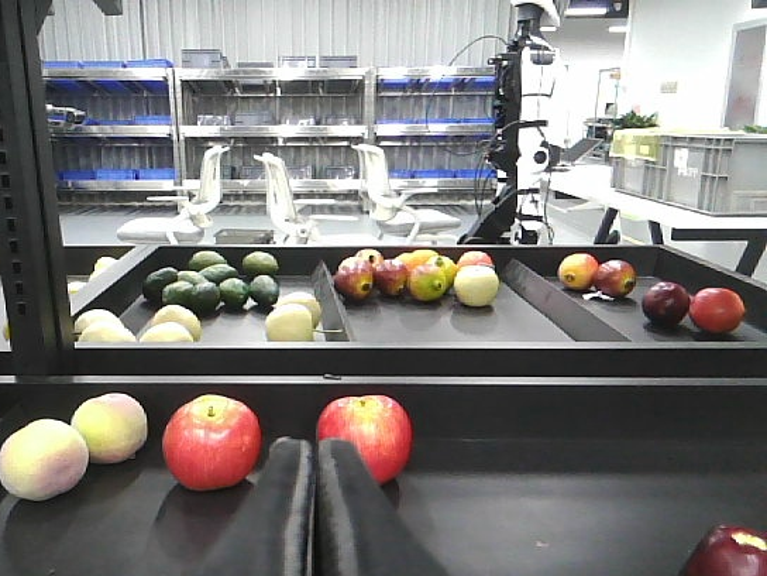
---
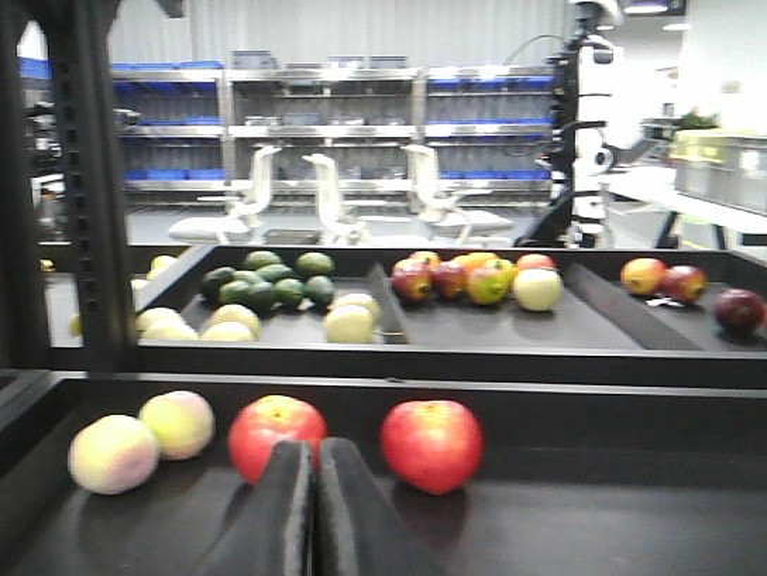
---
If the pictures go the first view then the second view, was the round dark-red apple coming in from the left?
yes
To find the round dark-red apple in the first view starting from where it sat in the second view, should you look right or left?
left
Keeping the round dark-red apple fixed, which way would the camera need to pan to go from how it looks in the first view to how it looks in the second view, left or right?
left
